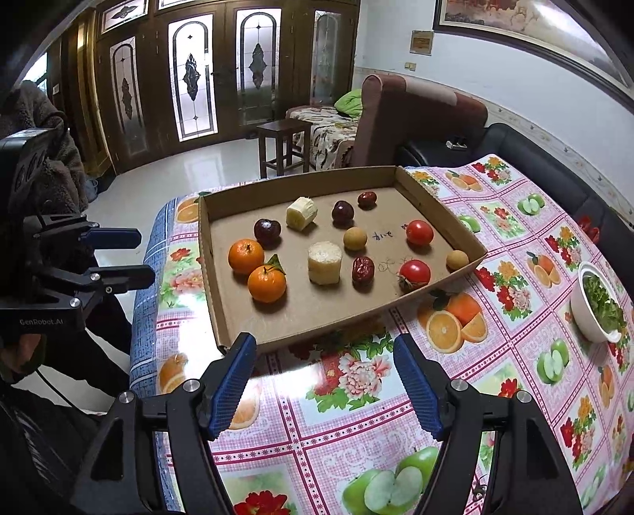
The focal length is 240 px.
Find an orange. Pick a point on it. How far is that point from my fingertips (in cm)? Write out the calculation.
Where the fingertips would meet: at (325, 339), depth: about 12.9 cm
Orange: at (245, 252), depth: about 22.0 cm
Ahead = object depth - fingertip depth = 22.0 - 12.9 = 9.1 cm
Right of the fingertips: about -7.4 cm
Down from the fingertips: about -5.5 cm
Straight-line distance = sqrt(ahead^2 + right^2 + down^2) = sqrt(9.1^2 + (-7.4)^2 + (-5.5)^2) = 13.0 cm
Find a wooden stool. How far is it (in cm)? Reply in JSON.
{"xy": [282, 129], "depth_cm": 151.5}
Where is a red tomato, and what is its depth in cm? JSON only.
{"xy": [419, 231], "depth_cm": 26.9}
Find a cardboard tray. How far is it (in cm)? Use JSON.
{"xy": [309, 310], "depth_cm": 22.0}
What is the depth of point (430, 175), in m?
0.428
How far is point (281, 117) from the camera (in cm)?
265.6
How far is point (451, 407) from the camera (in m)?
0.065
